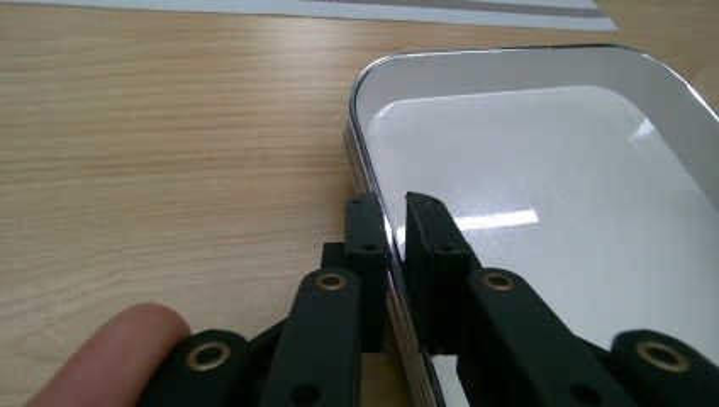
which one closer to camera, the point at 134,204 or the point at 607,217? The point at 134,204.
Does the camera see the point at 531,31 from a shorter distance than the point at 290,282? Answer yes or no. No.
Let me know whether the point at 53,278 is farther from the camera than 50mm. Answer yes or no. Yes.
